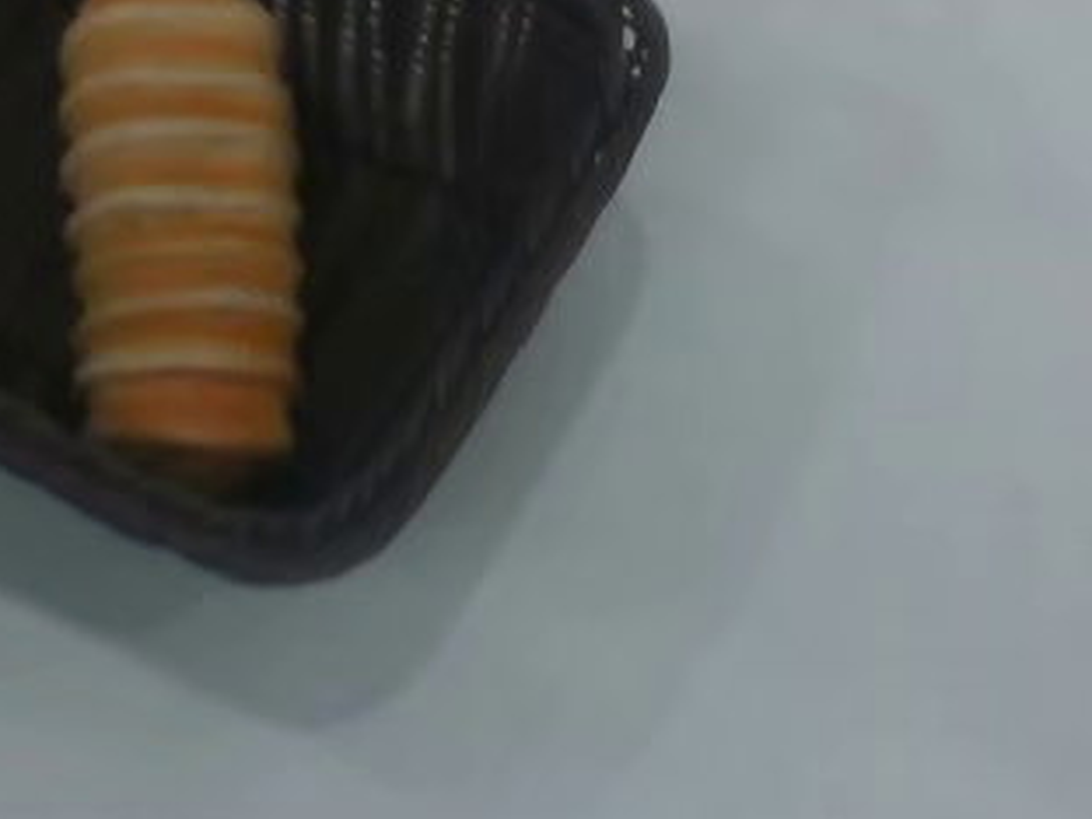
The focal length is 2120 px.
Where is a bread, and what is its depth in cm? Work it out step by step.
Location: (187, 208)
Opposite edges: (69, 229), (300, 222)
Span in pixels = √((300 − 69)² + (229 − 222)²) = 231 px
Physical span ≈ 6.1 cm
Depth = focal length × physical span ÷ span in pixels = 2120 × 6.1 ÷ 231 = 56.0 cm
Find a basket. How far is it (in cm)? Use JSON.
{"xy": [621, 68], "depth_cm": 52.8}
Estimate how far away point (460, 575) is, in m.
0.578
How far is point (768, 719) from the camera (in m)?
0.562
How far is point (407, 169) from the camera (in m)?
0.620
